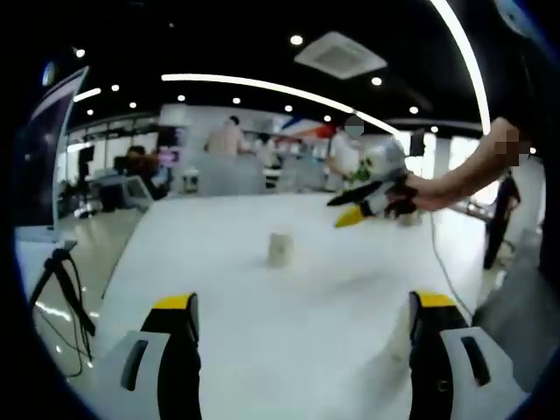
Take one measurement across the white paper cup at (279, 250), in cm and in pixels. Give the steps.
Actual size ≈ 4.6 cm
Opposite edges: (269, 249), (290, 251)
Size in pixels = √((290 − 269)² + (251 − 249)²) = 21 px
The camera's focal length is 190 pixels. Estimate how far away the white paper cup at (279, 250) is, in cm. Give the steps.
Distance = focal length × actual size ÷ size in pixels = 190 × 4.6 ÷ 21 = 41.6 cm
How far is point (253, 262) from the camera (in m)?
0.413
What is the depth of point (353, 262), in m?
0.455
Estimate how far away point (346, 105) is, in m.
4.147
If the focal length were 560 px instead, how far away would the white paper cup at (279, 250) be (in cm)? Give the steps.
Distance = focal length × actual size ÷ size in pixels = 560 × 4.6 ÷ 21 = 122.7 cm
